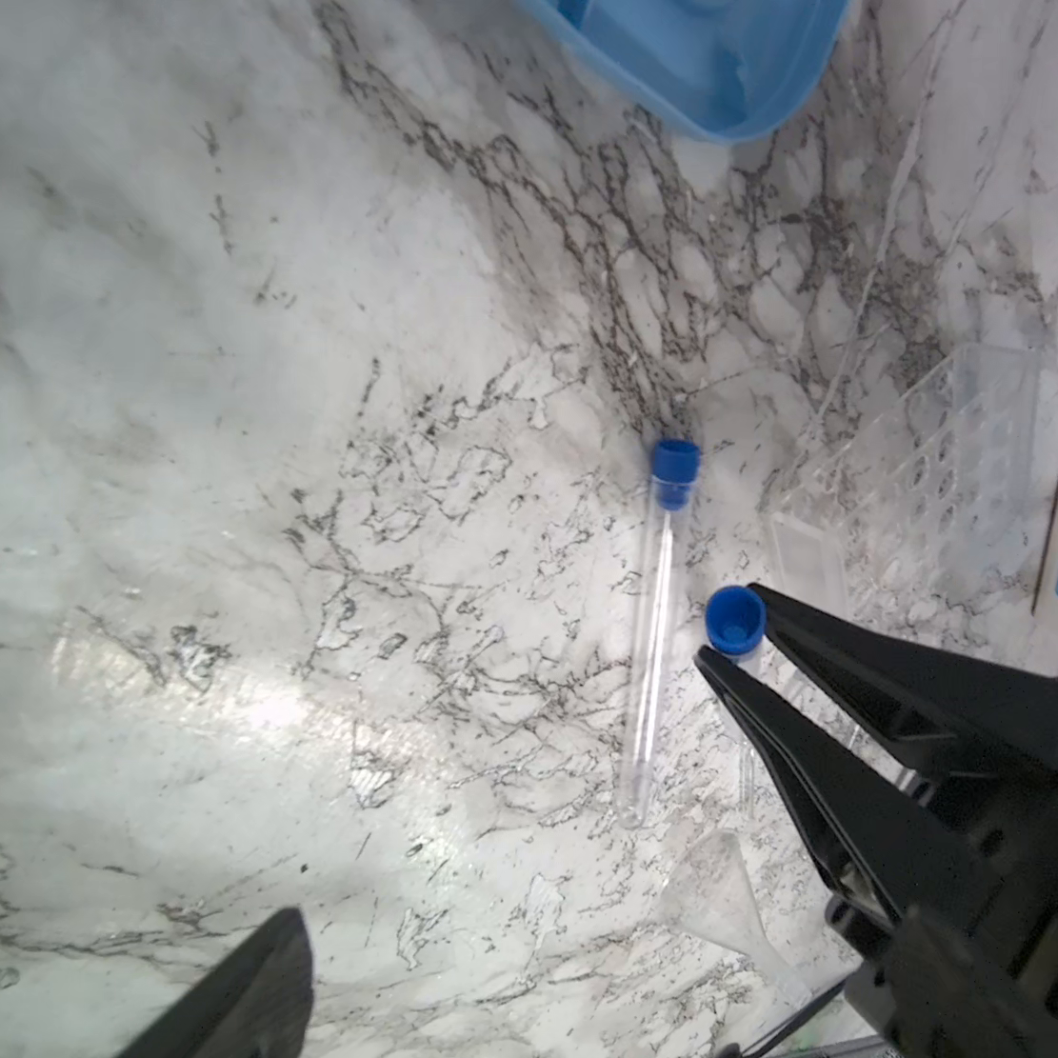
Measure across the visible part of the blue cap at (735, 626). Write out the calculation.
Real span ~ 1.7 cm
Edges: (735, 586), (735, 656)
Span in pixels = 656 - 586 = 70 px
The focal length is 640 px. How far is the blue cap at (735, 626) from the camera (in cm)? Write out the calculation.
Depth = focal length * real span / span in pixels = 640 * 1.7 / 70 = 15.5 cm
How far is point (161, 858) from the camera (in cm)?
17.6
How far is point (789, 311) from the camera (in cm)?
22.9
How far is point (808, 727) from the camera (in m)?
0.152
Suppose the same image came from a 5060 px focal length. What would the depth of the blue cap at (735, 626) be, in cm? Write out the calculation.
Depth = focal length * real span / span in pixels = 5060 * 1.7 / 70 = 122.9 cm
